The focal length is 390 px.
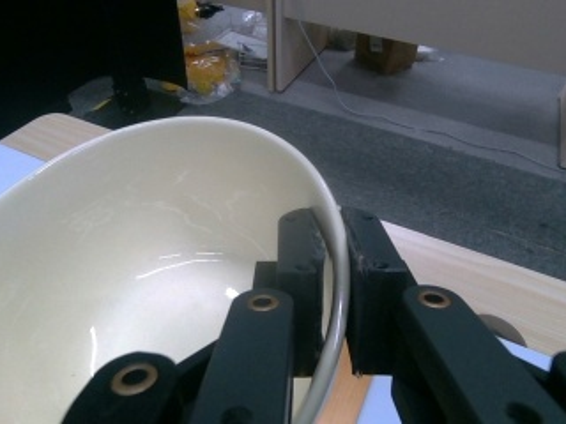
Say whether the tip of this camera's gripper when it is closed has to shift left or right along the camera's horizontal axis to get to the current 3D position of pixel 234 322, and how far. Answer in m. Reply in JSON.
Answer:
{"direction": "left", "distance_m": 0.019}

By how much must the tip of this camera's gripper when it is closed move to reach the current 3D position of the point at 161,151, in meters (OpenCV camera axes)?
(-0.049, -0.026, 0.008)

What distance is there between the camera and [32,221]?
0.113 metres

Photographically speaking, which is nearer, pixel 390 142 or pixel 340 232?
pixel 340 232

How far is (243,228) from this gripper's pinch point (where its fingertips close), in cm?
3.6

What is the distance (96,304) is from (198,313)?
0.037 meters

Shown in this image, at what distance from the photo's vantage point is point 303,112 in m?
1.613

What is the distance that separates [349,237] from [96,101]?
1.689 meters

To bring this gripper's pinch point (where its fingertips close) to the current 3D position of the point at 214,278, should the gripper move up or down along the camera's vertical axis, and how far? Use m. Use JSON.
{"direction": "down", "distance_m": 0.019}

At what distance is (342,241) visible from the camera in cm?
8.5

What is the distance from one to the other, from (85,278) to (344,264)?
0.331 ft

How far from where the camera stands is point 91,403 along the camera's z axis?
50 millimetres

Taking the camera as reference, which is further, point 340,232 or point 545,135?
point 545,135

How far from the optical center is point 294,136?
150.1 centimetres

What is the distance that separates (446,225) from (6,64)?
137.3 cm

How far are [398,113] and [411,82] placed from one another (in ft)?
0.950

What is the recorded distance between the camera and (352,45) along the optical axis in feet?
6.601

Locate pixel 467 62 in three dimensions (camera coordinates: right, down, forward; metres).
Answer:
(0.945, -0.764, 1.935)

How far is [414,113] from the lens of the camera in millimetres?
1619

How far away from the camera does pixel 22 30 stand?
1077mm

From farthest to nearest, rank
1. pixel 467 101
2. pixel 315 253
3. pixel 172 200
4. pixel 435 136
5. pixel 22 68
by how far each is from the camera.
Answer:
1. pixel 467 101
2. pixel 435 136
3. pixel 22 68
4. pixel 172 200
5. pixel 315 253

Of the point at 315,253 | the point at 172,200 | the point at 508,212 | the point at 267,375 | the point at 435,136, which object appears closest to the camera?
the point at 267,375

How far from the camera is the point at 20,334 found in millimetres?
106

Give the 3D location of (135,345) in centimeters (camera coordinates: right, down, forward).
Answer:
(-5.3, 4.8, 13.8)

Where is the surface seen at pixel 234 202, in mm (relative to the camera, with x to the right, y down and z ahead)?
(-16, -3, 130)

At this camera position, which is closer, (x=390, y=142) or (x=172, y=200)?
(x=172, y=200)
